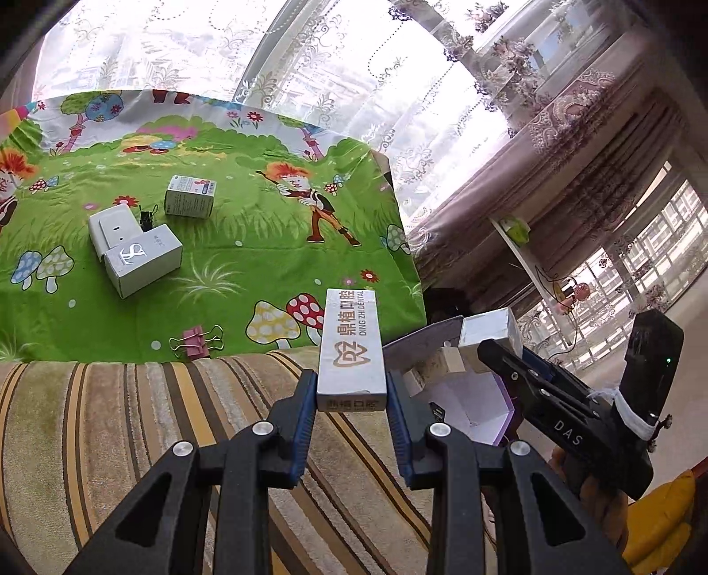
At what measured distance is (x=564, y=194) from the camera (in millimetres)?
1164

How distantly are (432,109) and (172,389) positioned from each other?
1054 mm

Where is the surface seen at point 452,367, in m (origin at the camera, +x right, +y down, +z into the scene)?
(0.183, 0.111, 0.454)

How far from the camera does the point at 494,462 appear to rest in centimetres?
6.4

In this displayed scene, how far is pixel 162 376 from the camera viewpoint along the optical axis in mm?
153

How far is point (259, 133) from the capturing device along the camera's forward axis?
53.8 cm

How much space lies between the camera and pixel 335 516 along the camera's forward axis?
0.111 meters

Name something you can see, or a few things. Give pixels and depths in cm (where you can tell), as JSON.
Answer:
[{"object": "flat white box", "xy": [111, 223]}, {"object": "green cartoon cloth", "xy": [248, 239], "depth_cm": 35.3}, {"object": "pink binder clip", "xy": [197, 342], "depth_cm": 22.3}, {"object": "logo", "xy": [133, 252], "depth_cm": 20.8}, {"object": "small printed carton", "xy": [190, 194], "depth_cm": 28.7}, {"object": "long white dental box", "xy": [351, 349], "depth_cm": 12.2}]

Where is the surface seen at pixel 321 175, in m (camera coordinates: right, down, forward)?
(-0.064, -0.304, 0.583)

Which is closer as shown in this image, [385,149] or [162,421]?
[162,421]

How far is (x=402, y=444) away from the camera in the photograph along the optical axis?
77mm

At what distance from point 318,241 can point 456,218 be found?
0.850m

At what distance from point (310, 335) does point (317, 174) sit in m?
0.430

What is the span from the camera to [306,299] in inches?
13.75

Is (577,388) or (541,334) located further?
(541,334)

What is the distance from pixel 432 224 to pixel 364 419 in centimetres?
113.1

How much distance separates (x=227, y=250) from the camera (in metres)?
0.323

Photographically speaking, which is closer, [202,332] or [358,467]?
[358,467]
